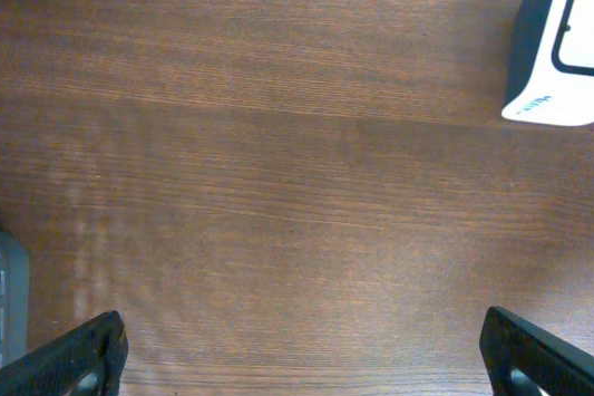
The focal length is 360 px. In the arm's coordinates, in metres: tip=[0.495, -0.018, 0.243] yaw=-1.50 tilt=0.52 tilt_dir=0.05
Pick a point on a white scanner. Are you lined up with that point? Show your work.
White scanner: at (584, 39)
Going straight down, the gripper lands at: (302, 254)
Offset right in the picture ≈ 0.223 m
Offset up in the picture ≈ 0.177 m
Picture right, in the arm's axes = (cos(yaw), sin(yaw)) = (cos(-1.50), sin(-1.50)) = (0.071, -0.997)
Picture up, in the arm's axes = (-sin(yaw), cos(yaw)) = (0.997, 0.071)
Move = offset right × picture right + offset up × picture up = 0.223 × (0.071, -0.997) + 0.177 × (0.997, 0.071) = (0.192, -0.210) m
Goal = tip + move = (0.495, -0.018) + (0.192, -0.210) = (0.687, -0.228) m
Distance to move = √(0.192² + (-0.210)²) = 0.285 m
Lined up (within 0.02 m)? 0.285 ≥ 0.02, so no
